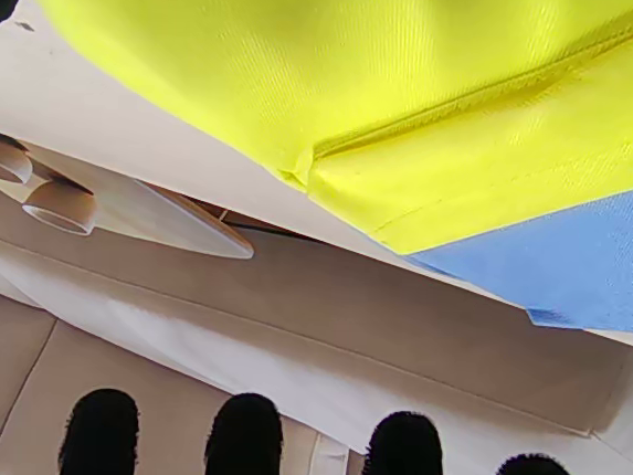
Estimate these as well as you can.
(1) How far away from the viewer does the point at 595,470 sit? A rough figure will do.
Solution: 51 cm
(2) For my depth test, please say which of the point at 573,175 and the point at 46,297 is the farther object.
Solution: The point at 46,297
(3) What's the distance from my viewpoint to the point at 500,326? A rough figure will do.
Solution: 57 cm
